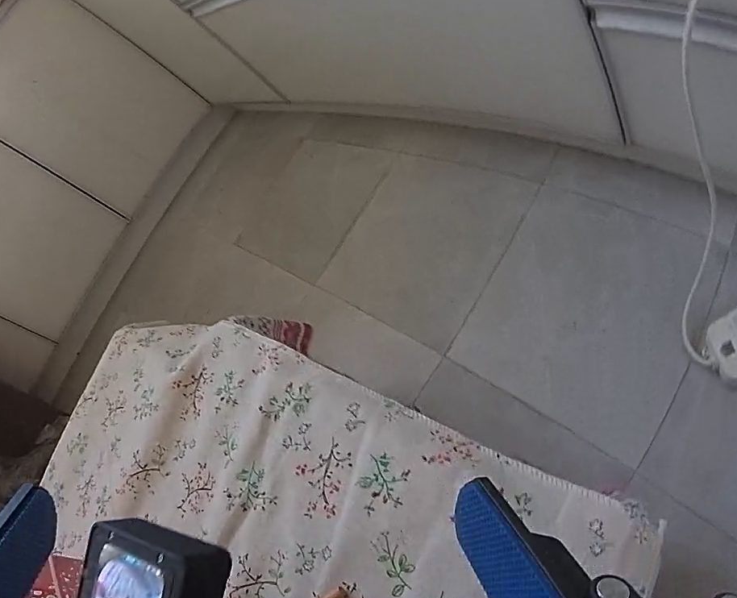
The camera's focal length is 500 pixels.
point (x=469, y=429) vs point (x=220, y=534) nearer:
point (x=220, y=534)
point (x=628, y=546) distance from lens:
233 mm
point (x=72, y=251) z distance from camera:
1124 mm
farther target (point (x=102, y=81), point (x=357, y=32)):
point (x=102, y=81)
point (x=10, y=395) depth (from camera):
947 mm
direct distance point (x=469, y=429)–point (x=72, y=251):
1078 mm
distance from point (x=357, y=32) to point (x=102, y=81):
759 mm
